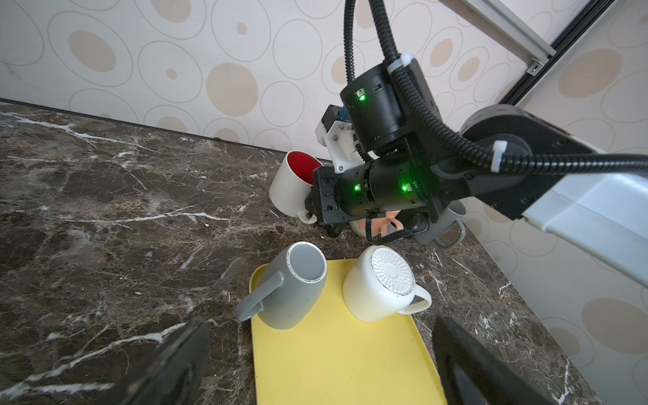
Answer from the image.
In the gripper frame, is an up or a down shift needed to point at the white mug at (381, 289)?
down
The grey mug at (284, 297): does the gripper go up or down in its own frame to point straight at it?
down
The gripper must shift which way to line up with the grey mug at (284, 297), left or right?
left
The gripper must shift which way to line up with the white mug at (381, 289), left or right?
right
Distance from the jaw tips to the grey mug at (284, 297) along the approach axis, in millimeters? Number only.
128
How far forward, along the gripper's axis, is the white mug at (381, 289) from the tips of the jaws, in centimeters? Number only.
16.4
